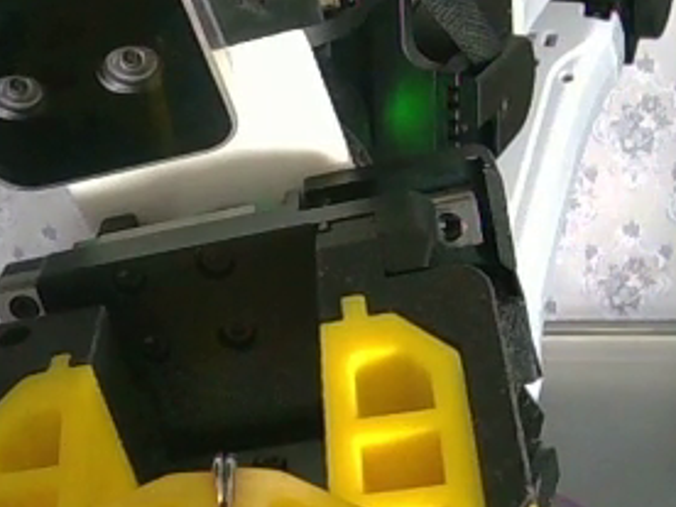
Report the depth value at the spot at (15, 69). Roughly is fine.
13cm.
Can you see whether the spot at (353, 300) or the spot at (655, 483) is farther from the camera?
The spot at (655, 483).
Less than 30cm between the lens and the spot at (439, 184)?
Yes.
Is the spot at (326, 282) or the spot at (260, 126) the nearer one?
The spot at (326, 282).
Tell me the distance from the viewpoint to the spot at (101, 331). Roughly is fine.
16cm.
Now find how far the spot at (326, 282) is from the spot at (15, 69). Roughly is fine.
6cm.
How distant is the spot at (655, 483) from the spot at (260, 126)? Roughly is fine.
51cm.
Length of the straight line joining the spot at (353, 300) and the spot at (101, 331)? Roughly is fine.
4cm.
